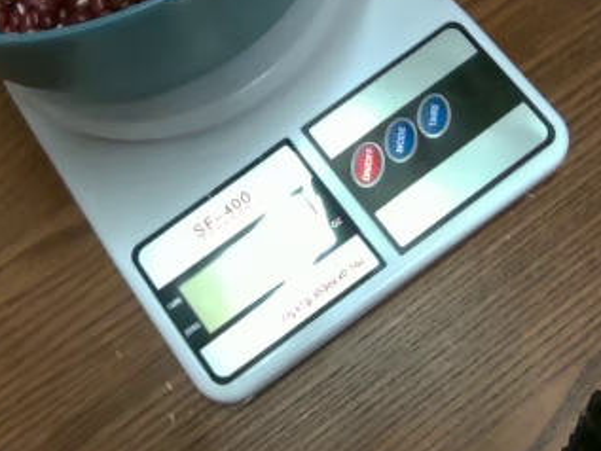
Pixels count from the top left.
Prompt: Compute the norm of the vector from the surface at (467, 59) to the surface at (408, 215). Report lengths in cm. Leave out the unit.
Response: 6.0

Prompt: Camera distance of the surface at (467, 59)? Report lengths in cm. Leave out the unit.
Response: 21.6

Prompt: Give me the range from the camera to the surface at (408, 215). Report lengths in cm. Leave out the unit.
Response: 20.6

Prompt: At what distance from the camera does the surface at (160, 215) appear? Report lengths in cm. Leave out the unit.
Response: 21.1

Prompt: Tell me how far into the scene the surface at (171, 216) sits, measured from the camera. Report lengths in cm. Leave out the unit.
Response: 21.0

